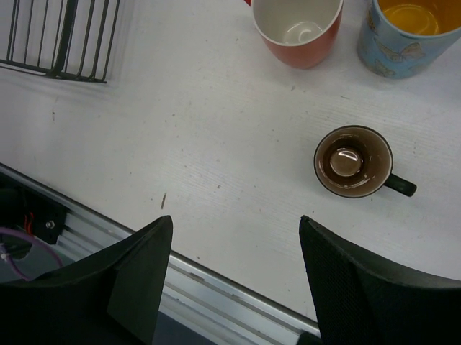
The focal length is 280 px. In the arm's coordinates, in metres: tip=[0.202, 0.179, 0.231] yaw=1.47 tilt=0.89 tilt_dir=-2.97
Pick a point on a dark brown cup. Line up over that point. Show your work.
Dark brown cup: pixel (353, 157)
Spot straight below the gripper: (291, 185)
Gap right in the picture ≈ 0.072 m
Gap up in the picture ≈ 0.033 m
Picture right, in the arm's axes = (cos(yaw), sin(yaw)) = (cos(1.47), sin(1.47)) = (0.101, 0.995)
Picture up, in the arm's axes = (-sin(yaw), cos(yaw)) = (-0.995, 0.101)
Move = gap right * picture right + gap up * picture up = 0.072 * (0.101, 0.995) + 0.033 * (-0.995, 0.101) = (-0.026, 0.075) m
New position = tip + move = (0.202, 0.179) + (-0.026, 0.075) = (0.176, 0.254) m
Length of the move = sqrt((-0.026)^2 + 0.075^2) = 0.079 m
Lined up before the move (within 0.02 m)? 0.079 >= 0.02, so no
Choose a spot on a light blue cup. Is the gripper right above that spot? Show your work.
Light blue cup: pixel (394, 53)
Spot straight below the gripper: (291, 185)
Gap right in the picture ≈ 0.101 m
Gap up in the picture ≈ 0.124 m
Picture right, in the arm's axes = (cos(yaw), sin(yaw)) = (cos(1.47), sin(1.47)) = (0.101, 0.995)
Picture up, in the arm's axes = (-sin(yaw), cos(yaw)) = (-0.995, 0.101)
Move = gap right * picture right + gap up * picture up = 0.101 * (0.101, 0.995) + 0.124 * (-0.995, 0.101) = (-0.113, 0.113) m
New position = tip + move = (0.202, 0.179) + (-0.113, 0.113) = (0.089, 0.292) m
Length of the move = sqrt((-0.113)^2 + 0.113^2) = 0.160 m
Lined up (within 0.02 m)? 0.160 >= 0.02, so no
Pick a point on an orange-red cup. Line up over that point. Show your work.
Orange-red cup: pixel (298, 29)
Spot straight below the gripper: (291, 185)
Gap right in the picture ≈ 0.009 m
Gap up in the picture ≈ 0.193 m
Picture right, in the arm's axes = (cos(yaw), sin(yaw)) = (cos(1.47), sin(1.47)) = (0.101, 0.995)
Picture up, in the arm's axes = (-sin(yaw), cos(yaw)) = (-0.995, 0.101)
Move = gap right * picture right + gap up * picture up = 0.009 * (0.101, 0.995) + 0.193 * (-0.995, 0.101) = (-0.191, 0.028) m
New position = tip + move = (0.202, 0.179) + (-0.191, 0.028) = (0.011, 0.207) m
Length of the move = sqrt((-0.191)^2 + 0.028^2) = 0.193 m
Lined up before the move (within 0.02 m)? 0.193 >= 0.02, so no
